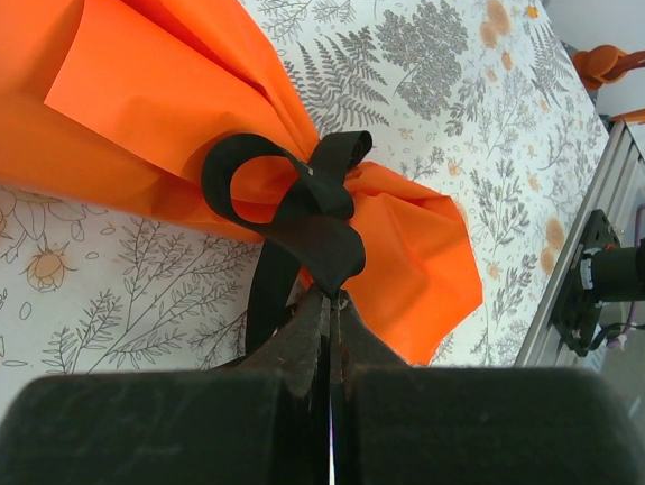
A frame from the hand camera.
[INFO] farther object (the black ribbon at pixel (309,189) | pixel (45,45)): the black ribbon at pixel (309,189)
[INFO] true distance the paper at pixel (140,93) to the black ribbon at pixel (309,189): 94 mm
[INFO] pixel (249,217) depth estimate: 234 mm
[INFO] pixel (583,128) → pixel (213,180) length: 587 mm
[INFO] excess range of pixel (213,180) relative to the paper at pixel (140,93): 32 mm
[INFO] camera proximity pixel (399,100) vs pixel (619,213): pixel (399,100)
